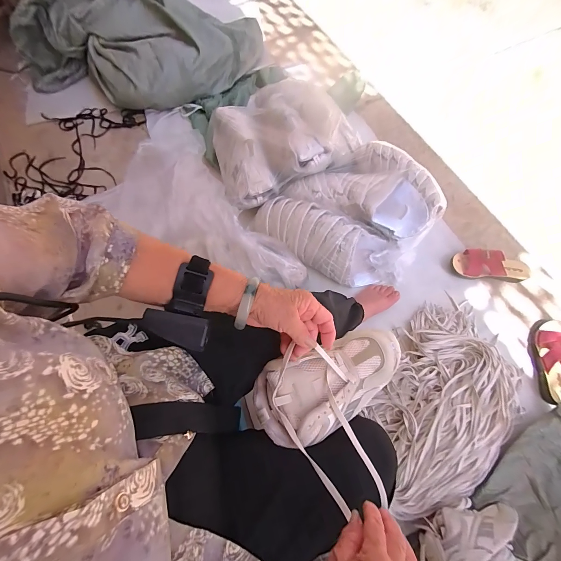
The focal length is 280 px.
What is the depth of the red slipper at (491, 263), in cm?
86.6
